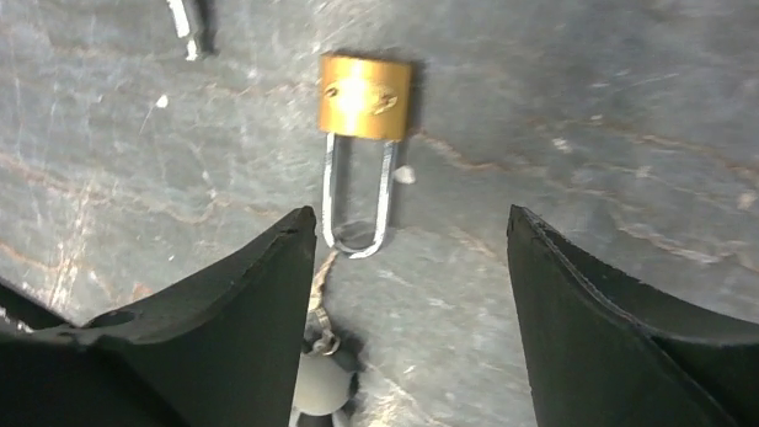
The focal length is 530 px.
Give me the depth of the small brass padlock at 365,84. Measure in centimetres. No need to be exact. The estimated depth of the small brass padlock at 365,84 from the camera is 17 centimeters.
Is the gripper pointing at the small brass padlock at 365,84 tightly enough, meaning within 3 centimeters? yes
